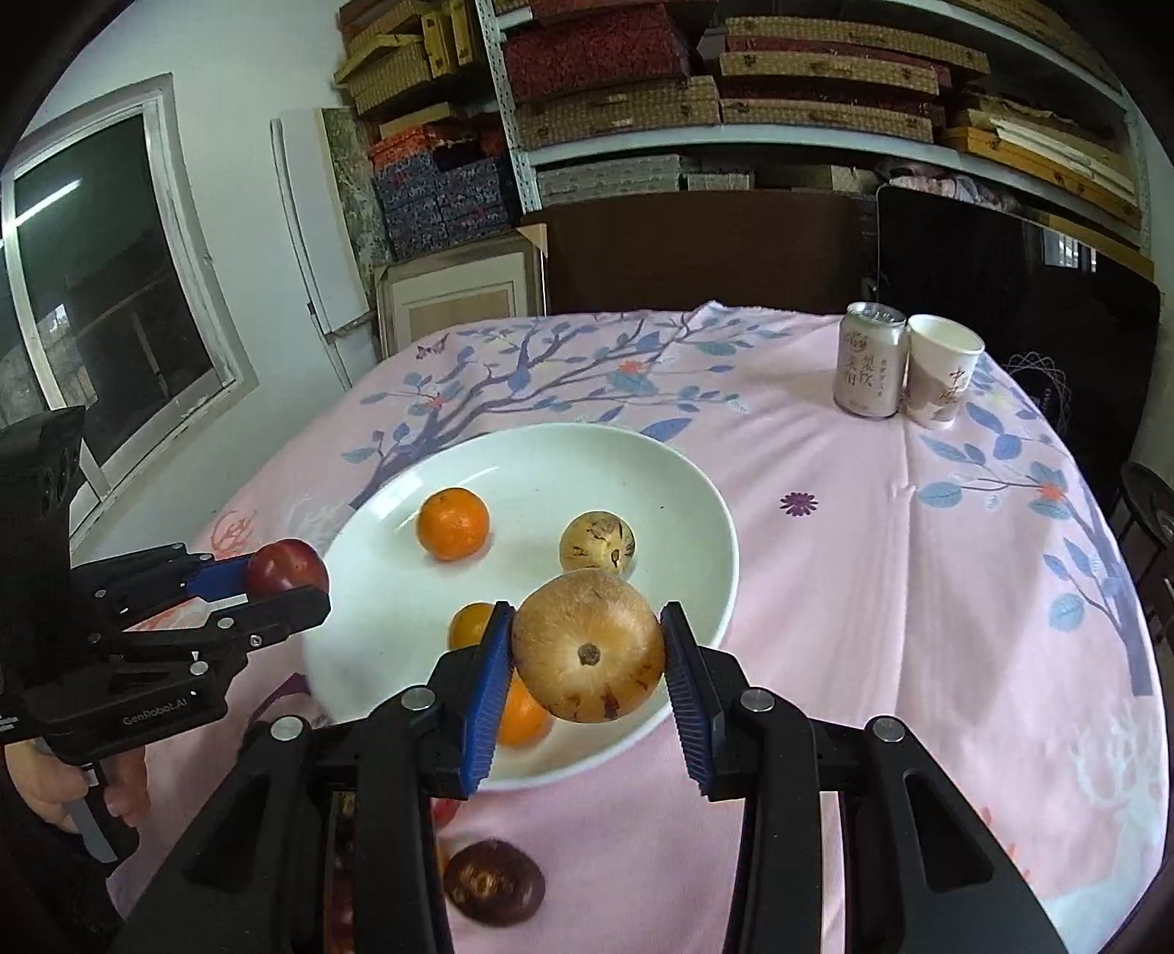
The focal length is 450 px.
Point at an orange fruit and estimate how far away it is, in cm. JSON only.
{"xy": [454, 518], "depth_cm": 26.3}
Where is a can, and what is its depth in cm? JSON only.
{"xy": [874, 343], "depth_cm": 29.5}
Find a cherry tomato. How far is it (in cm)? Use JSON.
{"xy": [287, 564], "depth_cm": 15.7}
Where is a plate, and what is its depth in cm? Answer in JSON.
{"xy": [381, 641], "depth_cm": 24.1}
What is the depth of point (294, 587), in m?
0.153
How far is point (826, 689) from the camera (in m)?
0.182
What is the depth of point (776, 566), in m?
0.245
